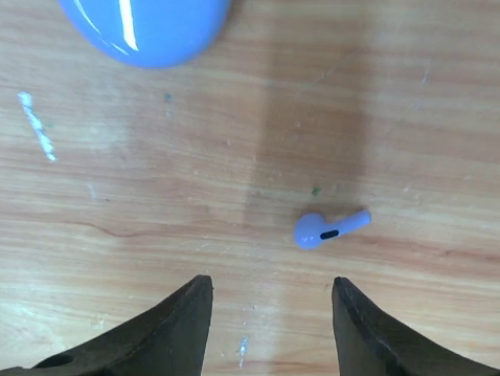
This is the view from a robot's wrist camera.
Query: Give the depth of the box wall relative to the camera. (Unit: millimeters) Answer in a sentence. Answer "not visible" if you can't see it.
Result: not visible
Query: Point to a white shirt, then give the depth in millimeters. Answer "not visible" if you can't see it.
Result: not visible
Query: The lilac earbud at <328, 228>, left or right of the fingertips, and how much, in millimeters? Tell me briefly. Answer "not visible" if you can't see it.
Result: Close to 23 mm to the right.
